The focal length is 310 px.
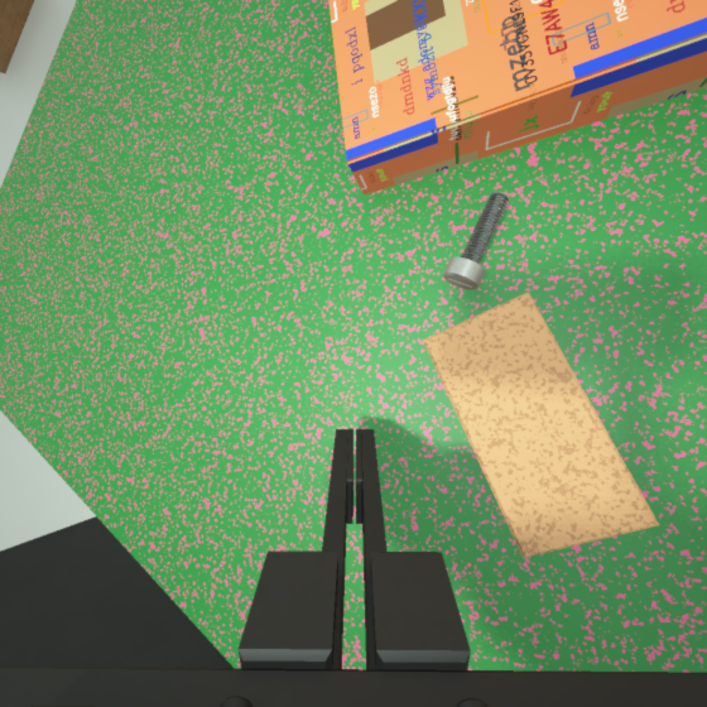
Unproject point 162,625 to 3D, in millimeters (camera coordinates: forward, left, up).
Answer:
(427, 262, -373)

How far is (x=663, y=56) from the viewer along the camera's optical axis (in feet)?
0.332

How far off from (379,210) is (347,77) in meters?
0.055

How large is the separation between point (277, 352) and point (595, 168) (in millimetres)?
159

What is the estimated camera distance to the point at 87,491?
7.84 inches

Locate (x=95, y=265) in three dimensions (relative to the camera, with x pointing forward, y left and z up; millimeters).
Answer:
(217, 180, 61)

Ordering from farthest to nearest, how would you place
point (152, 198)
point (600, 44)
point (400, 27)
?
point (152, 198) → point (400, 27) → point (600, 44)

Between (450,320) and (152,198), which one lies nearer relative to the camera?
(450,320)

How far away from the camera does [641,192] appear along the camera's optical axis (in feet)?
0.387

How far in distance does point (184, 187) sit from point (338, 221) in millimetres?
112

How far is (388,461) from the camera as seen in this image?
14.0cm

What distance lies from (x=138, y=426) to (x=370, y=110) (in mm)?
210

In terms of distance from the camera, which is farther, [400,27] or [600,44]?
[400,27]

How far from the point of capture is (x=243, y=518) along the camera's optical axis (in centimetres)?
16.1

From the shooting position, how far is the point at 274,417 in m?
0.160

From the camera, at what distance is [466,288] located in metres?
0.133

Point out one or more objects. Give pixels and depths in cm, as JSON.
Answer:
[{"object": "bolt", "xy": [469, 267], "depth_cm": 12.2}, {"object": "box", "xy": [535, 431], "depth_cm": 8.3}]

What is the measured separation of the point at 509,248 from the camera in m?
0.131
